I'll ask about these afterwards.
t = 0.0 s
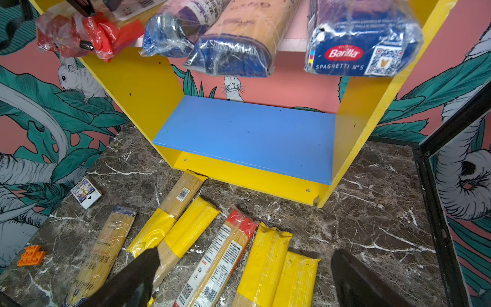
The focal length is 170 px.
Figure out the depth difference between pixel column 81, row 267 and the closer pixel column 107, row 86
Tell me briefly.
The gap is 3.1 inches.
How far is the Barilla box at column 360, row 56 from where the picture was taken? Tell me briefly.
5.2 inches.
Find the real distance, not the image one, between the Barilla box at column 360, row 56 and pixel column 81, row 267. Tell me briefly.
The distance is about 27.5 inches.
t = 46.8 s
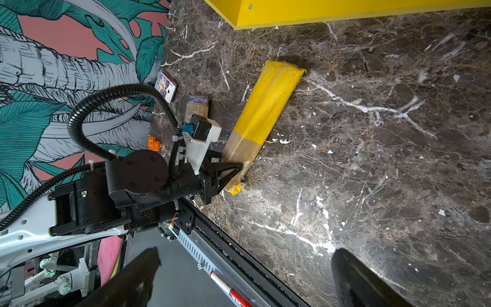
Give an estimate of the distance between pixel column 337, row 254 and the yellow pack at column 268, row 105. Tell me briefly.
10.6 inches or so.
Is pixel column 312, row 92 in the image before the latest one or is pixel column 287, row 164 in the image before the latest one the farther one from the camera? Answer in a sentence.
Pixel column 312, row 92 in the image before the latest one is the farther one.
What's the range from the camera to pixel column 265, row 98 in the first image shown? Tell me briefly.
About 25.4 inches.
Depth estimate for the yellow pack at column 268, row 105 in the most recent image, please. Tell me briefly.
12.8 inches from the camera.
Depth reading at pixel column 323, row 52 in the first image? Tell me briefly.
I'd estimate 5.3 inches.
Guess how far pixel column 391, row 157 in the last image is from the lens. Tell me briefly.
About 9.9 inches.
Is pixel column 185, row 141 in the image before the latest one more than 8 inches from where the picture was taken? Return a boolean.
True
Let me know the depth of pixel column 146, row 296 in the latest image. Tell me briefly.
Around 3.3 inches.
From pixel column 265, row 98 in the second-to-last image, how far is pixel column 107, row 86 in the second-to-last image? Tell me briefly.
I'd say 18.2 inches.
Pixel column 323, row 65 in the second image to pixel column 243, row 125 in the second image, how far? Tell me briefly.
That's roughly 6.8 inches.
